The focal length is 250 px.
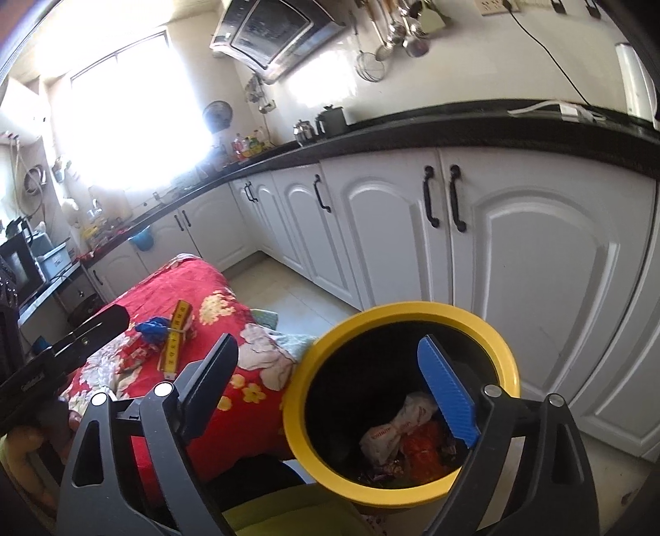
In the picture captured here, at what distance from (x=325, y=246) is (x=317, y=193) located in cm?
25.7

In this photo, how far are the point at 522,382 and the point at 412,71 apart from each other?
1.148 metres

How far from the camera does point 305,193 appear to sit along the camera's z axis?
0.863 metres

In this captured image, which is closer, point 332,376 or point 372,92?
point 332,376

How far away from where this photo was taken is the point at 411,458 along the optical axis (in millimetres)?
308

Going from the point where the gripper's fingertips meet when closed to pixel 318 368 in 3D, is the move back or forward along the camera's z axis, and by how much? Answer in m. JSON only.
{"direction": "forward", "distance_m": 0.194}

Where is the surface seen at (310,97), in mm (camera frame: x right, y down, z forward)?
(-111, -1088, 1310)

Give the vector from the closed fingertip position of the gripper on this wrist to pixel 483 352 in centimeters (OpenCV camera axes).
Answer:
(19.2, 6.4, 13.1)

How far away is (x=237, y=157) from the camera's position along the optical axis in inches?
75.61

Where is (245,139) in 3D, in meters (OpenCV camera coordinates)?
(-0.681, -1.082, 1.811)

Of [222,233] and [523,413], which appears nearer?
[523,413]

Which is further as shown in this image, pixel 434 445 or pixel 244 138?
pixel 244 138

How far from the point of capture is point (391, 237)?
0.622m

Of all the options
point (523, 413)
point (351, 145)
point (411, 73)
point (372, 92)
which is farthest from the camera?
point (372, 92)

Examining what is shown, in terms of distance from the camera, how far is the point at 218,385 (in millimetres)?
86

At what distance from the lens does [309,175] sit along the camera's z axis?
777mm

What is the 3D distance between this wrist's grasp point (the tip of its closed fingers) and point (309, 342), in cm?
22.0

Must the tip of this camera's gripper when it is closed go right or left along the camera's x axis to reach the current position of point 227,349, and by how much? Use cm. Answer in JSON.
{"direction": "left", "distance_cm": 4.5}

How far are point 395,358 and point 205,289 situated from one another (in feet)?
1.198

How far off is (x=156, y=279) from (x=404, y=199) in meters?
0.741

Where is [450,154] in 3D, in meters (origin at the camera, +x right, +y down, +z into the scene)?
(0.208, -0.199, 0.364)

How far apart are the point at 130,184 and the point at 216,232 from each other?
1.045 m

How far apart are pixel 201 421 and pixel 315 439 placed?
9.13 inches

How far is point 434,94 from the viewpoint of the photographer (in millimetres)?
760

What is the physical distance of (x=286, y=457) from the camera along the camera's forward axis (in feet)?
0.960

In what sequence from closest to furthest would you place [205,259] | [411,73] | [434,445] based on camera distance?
[434,445]
[411,73]
[205,259]

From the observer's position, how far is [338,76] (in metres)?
1.057
